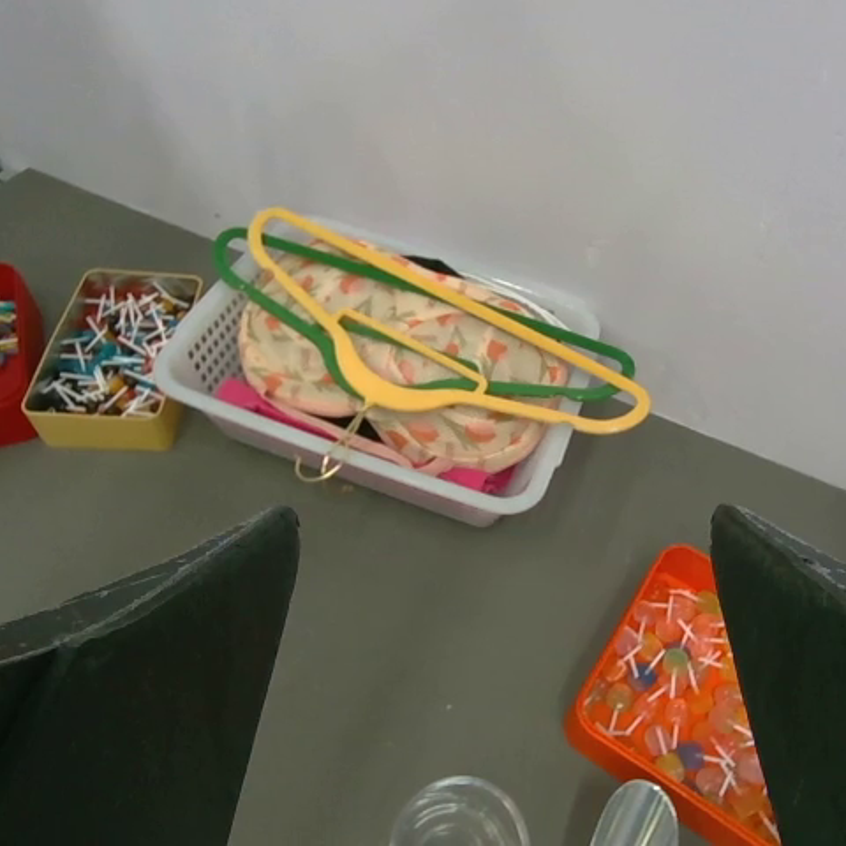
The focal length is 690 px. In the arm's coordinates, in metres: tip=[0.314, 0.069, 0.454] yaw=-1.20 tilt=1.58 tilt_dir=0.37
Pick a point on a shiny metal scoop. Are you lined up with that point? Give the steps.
Shiny metal scoop: pixel (637, 818)
Where the gripper would land if it went straight down: below the picture
Error right in the picture ~ 0.151 m
Error up in the picture ~ 0.018 m
Picture right, in the arm's axes = (cos(yaw), sin(yaw)) = (cos(-1.20), sin(-1.20)) = (0.362, -0.932)
Picture up, in the arm's axes = (-sin(yaw), cos(yaw)) = (0.932, 0.362)
Move = error right * picture right + error up * picture up = 0.151 * (0.362, -0.932) + 0.018 * (0.932, 0.362) = (0.071, -0.134) m
Goal = tip + move = (0.314, 0.069) + (0.071, -0.134) = (0.385, -0.065) m
Length of the move = sqrt(0.071**2 + (-0.134)**2) = 0.152 m
Lined up (within 0.02 m)? 0.152 >= 0.02, so no
